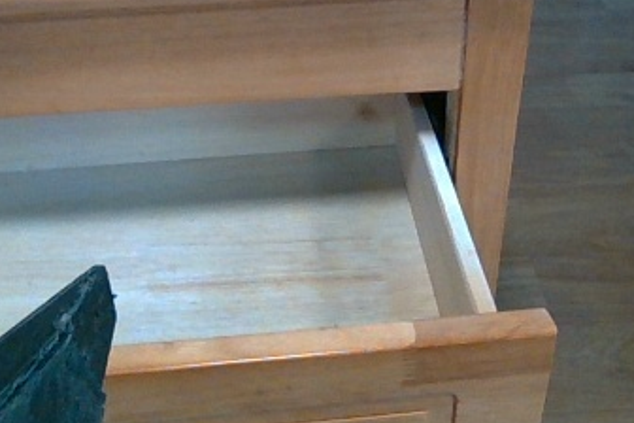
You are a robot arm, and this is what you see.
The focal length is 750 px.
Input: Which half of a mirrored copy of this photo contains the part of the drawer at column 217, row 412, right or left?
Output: right
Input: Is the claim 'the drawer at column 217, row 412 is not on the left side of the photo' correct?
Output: no
